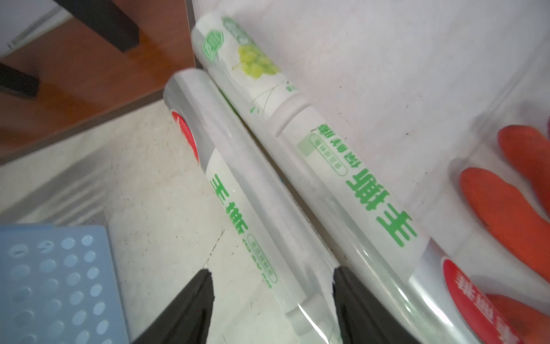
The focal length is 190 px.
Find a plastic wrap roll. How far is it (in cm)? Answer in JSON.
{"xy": [295, 262], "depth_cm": 11.7}
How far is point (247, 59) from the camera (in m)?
0.145
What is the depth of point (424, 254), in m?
0.103
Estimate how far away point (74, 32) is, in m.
0.254
